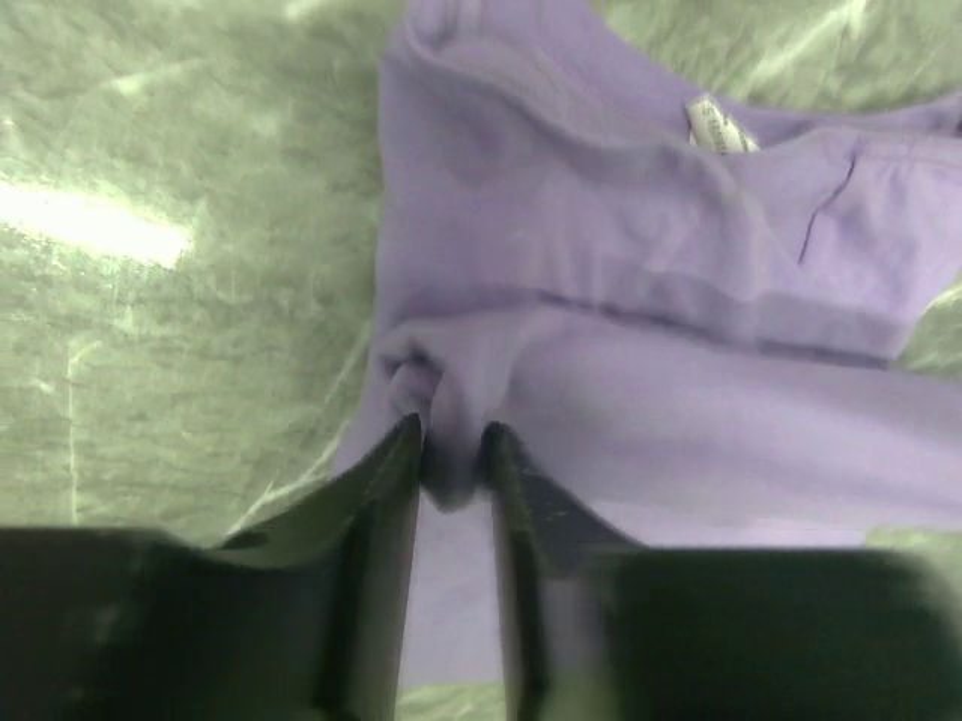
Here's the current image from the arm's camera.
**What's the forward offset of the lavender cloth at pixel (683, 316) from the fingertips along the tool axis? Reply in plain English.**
The fingertips would draw even with the lavender cloth at pixel (683, 316) after a forward move of 2.5 inches.

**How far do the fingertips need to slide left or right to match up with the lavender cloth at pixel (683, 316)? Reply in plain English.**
Measured sideways from the fingers, the position of the lavender cloth at pixel (683, 316) is 3.0 inches to the right.

